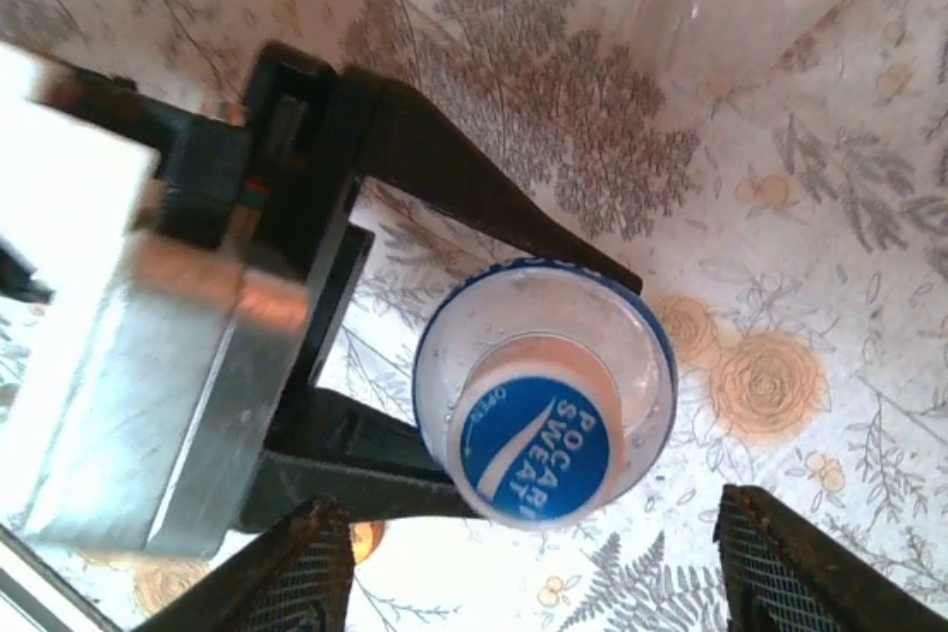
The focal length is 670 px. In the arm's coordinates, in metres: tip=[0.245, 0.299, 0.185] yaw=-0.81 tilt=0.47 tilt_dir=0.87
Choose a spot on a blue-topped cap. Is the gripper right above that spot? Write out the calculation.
Blue-topped cap: at (536, 445)
Where the gripper would land: (538, 498)
Offset right in the picture ≈ 0.000 m
Offset up in the picture ≈ 0.008 m
Picture right, in the arm's axes = (cos(yaw), sin(yaw)) = (cos(-0.81), sin(-0.81)) = (0.689, -0.724)
Picture up, in the arm's axes = (-sin(yaw), cos(yaw)) = (0.724, 0.689)
Move = offset right × picture right + offset up × picture up = 0.000 × (0.689, -0.724) + 0.008 × (0.724, 0.689) = (0.006, 0.006) m
New position = tip + move = (0.245, 0.299) + (0.006, 0.006) = (0.251, 0.305) m
Length of the move = √(0.006² + 0.006²) = 0.008 m
Lined up (within 0.02 m)? 0.008 < 0.02, so yes
